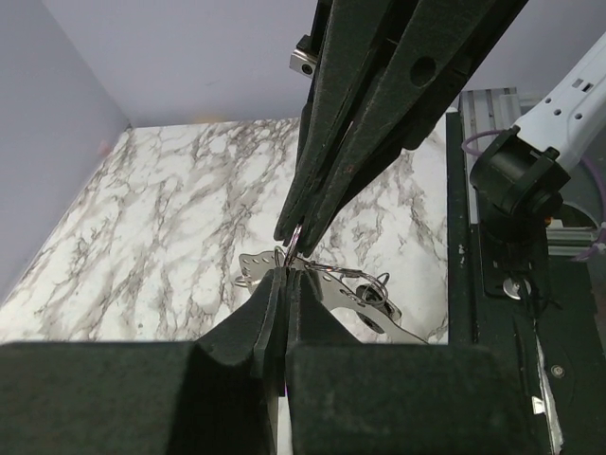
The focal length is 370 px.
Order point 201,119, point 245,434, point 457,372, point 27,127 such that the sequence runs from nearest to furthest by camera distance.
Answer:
point 457,372 → point 245,434 → point 27,127 → point 201,119

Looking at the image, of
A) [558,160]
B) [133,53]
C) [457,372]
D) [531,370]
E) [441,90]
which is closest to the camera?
[457,372]

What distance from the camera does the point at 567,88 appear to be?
35.8 centimetres

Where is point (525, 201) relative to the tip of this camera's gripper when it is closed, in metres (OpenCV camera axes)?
(0.231, -0.050, 0.227)

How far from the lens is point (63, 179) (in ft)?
2.408

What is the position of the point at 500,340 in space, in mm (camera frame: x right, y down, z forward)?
(219, 122, 414)

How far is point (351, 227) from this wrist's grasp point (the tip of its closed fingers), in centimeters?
41.0

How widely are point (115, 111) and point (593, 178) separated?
3.047ft

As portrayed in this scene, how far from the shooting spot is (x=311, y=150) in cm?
13.8

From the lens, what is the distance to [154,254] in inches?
23.94

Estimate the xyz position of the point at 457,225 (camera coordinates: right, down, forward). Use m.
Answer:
(0.214, -0.010, 0.521)

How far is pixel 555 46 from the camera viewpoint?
592 millimetres

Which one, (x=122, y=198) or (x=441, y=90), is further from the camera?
(x=122, y=198)

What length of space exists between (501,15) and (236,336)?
140mm

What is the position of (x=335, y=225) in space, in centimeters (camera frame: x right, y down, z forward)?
(4.5, -1.1, 56.3)

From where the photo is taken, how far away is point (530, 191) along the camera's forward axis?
14.46 inches

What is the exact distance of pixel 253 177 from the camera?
0.667 meters

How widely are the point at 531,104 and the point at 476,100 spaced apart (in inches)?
3.49

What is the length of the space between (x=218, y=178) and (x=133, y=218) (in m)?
0.171

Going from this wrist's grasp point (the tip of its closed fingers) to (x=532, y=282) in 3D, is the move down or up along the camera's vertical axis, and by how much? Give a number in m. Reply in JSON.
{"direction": "down", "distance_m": 0.040}

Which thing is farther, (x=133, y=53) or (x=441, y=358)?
(x=133, y=53)

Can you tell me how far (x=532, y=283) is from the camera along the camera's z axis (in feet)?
1.425

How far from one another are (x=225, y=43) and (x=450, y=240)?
0.533 m

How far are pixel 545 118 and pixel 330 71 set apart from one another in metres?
0.337

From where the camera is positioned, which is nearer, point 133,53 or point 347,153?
point 347,153

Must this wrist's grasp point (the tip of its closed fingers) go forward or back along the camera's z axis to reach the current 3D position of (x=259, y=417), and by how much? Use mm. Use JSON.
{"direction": "back", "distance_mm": 90}

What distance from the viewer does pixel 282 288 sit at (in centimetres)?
11.9
